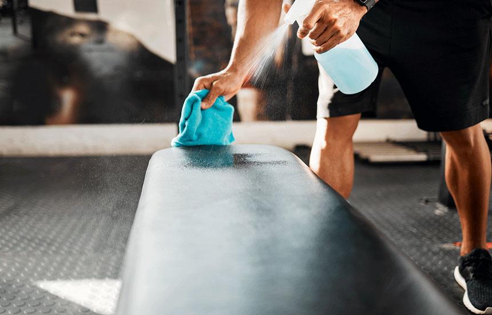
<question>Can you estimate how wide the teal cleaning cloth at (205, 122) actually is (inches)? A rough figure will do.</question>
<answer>That'd be about 6 in.</answer>
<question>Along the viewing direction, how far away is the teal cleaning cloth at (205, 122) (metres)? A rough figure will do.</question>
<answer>Around 1.60 m.</answer>
